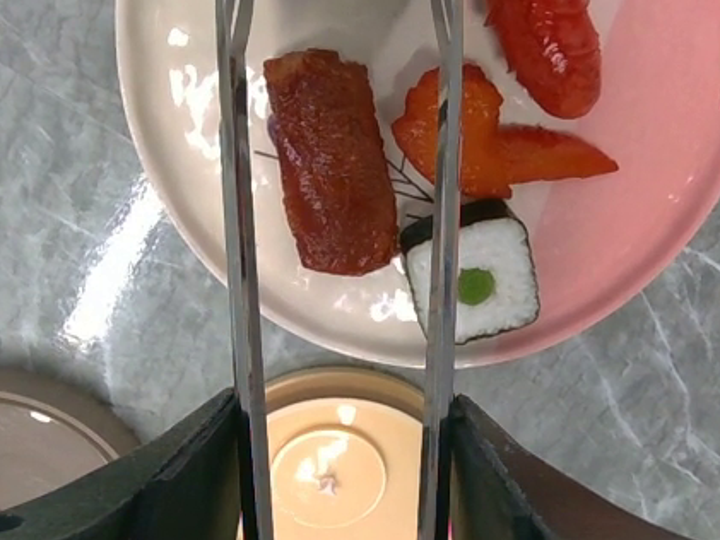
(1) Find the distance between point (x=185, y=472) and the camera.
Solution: It's roughly 0.096 meters from the lens.
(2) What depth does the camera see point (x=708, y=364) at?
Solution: 0.273 meters from the camera.
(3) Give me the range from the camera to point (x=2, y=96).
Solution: Estimated at 0.226 meters.
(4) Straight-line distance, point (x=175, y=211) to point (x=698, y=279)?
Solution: Estimated: 0.199 meters.
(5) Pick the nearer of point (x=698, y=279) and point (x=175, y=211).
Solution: Point (x=175, y=211).
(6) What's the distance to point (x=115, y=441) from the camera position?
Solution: 0.255 meters.
